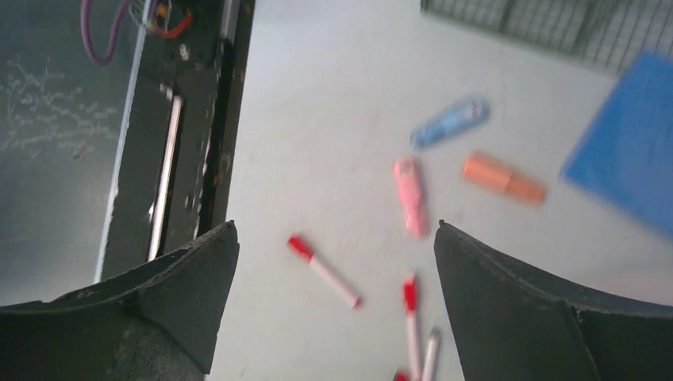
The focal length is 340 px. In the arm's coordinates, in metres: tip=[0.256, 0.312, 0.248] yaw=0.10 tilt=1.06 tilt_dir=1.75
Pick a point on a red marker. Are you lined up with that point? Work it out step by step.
Red marker: pixel (298, 245)
Going straight down, the gripper lands at: (366, 240)
Offset right in the picture ≈ -0.076 m
Offset up in the picture ≈ -0.004 m
Picture right, in the arm's axes = (cos(yaw), sin(yaw)) = (cos(0.10), sin(0.10)) = (0.995, 0.100)
Picture up, in the arm's axes = (-sin(yaw), cos(yaw)) = (-0.100, 0.995)
Move = offset right · picture right + offset up · picture up = -0.076 · (0.995, 0.100) + (-0.004) · (-0.100, 0.995) = (-0.075, -0.012) m
Goal = tip + move = (0.256, 0.312) + (-0.075, -0.012) = (0.181, 0.300) m
Length of the move = √((-0.075)² + (-0.012)²) = 0.076 m
Lined up (within 0.02 m)? 0.076 ≥ 0.02, so no
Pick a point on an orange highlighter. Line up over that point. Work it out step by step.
Orange highlighter: pixel (486, 172)
Going straight down, the gripper lands at: (366, 240)
Offset right in the picture ≈ 0.128 m
Offset up in the picture ≈ 0.070 m
Picture right, in the arm's axes = (cos(yaw), sin(yaw)) = (cos(0.10), sin(0.10)) = (0.995, 0.100)
Picture up, in the arm's axes = (-sin(yaw), cos(yaw)) = (-0.100, 0.995)
Move = offset right · picture right + offset up · picture up = 0.128 · (0.995, 0.100) + 0.070 · (-0.100, 0.995) = (0.120, 0.082) m
Goal = tip + move = (0.256, 0.312) + (0.120, 0.082) = (0.376, 0.394) m
Length of the move = √(0.120² + 0.082²) = 0.145 m
Lined up to begin with (within 0.02 m)? 0.145 ≥ 0.02, so no
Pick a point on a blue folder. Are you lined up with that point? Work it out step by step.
Blue folder: pixel (620, 160)
Going straight down, the gripper lands at: (366, 240)
Offset right in the picture ≈ 0.261 m
Offset up in the picture ≈ 0.079 m
Picture right, in the arm's axes = (cos(yaw), sin(yaw)) = (cos(0.10), sin(0.10)) = (0.995, 0.100)
Picture up, in the arm's axes = (-sin(yaw), cos(yaw)) = (-0.100, 0.995)
Move = offset right · picture right + offset up · picture up = 0.261 · (0.995, 0.100) + 0.079 · (-0.100, 0.995) = (0.252, 0.105) m
Goal = tip + move = (0.256, 0.312) + (0.252, 0.105) = (0.508, 0.417) m
Length of the move = √(0.252² + 0.105²) = 0.273 m
Lined up (within 0.02 m)? 0.273 ≥ 0.02, so no
